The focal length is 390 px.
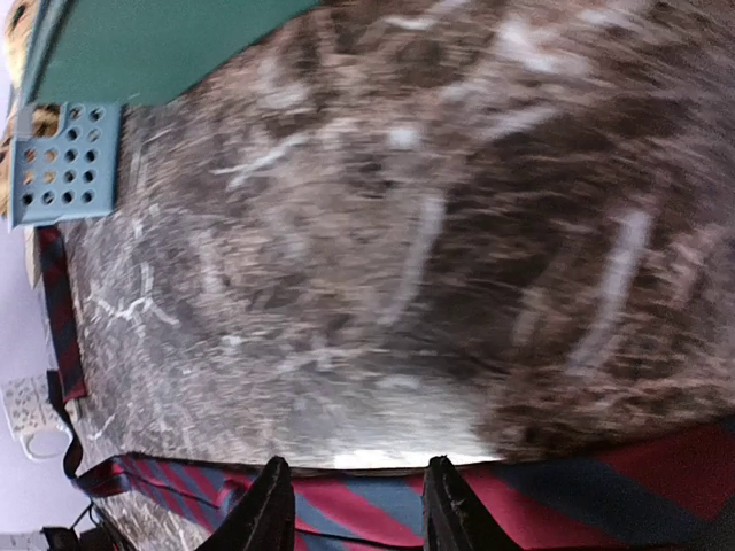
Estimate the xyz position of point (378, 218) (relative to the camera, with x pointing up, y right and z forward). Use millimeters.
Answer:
(17, 6, 115)

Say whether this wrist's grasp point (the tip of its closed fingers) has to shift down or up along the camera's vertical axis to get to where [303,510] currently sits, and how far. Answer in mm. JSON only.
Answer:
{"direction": "down", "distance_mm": 46}

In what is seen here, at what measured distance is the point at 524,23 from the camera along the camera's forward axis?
0.264 ft

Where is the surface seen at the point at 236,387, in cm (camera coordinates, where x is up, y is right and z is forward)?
(-5.2, -5.6, 17.2)

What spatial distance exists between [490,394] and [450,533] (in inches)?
1.61

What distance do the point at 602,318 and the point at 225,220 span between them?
145mm

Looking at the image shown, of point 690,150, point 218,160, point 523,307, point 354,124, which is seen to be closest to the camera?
point 690,150

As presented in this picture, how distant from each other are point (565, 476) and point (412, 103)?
10.9 centimetres

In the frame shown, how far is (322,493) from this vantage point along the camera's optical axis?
0.450 feet

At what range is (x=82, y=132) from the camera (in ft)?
0.703

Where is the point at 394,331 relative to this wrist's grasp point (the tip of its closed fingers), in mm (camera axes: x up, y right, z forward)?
(36, 11, 22)

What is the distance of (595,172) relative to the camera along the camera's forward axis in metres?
0.077

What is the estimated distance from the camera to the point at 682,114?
61mm

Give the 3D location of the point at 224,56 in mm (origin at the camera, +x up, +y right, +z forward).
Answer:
(93, -56, 142)

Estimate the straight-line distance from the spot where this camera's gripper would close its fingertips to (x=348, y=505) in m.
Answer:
0.049

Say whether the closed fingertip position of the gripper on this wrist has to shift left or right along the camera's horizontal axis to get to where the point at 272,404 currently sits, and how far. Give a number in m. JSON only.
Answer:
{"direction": "left", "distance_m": 0.035}

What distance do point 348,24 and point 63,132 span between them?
8.45 inches

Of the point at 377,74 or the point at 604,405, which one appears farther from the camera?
the point at 377,74

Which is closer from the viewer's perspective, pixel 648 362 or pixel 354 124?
pixel 648 362

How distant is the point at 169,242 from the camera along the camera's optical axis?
0.199 metres

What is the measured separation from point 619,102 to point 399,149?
0.201 ft

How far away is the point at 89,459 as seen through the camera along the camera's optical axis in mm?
517

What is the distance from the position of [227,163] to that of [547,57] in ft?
0.425

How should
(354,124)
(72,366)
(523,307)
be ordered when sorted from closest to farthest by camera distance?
(523,307), (354,124), (72,366)

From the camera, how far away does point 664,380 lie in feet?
0.229

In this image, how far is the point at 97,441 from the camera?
1.401ft
